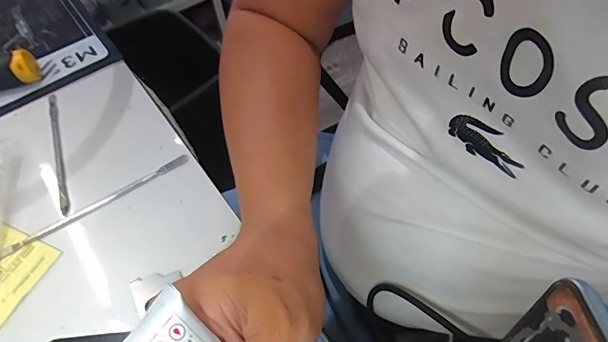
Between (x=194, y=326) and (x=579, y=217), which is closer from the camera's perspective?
(x=194, y=326)

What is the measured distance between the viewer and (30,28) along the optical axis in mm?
487

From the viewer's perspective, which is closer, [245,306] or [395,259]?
[245,306]

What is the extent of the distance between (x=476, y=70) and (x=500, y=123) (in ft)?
0.117

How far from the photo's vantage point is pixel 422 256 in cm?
31.4

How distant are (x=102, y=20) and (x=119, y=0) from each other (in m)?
0.079

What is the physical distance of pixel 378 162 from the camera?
0.335m

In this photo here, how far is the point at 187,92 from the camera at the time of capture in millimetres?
811

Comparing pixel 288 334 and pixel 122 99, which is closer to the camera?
pixel 288 334

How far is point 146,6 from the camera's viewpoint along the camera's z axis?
1257mm

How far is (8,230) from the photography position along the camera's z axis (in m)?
0.342

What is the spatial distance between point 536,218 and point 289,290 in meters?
0.168

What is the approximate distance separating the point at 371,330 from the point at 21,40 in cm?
48.1

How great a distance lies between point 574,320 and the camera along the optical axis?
125 mm

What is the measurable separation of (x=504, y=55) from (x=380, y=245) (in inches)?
6.93

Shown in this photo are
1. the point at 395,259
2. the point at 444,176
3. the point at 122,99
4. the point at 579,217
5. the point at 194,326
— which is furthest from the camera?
the point at 122,99

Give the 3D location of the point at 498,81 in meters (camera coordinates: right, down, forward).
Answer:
(0.109, -0.050, 0.228)

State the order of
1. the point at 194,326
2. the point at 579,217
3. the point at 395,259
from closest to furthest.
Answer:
the point at 194,326 < the point at 579,217 < the point at 395,259

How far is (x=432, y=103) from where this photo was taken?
0.277 m

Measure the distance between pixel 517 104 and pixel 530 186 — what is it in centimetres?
5.6

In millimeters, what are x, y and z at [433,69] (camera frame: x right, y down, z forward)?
(83, -64, 261)

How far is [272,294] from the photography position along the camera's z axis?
19.0cm

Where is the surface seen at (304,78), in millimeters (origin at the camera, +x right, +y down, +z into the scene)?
(1, -78, 354)
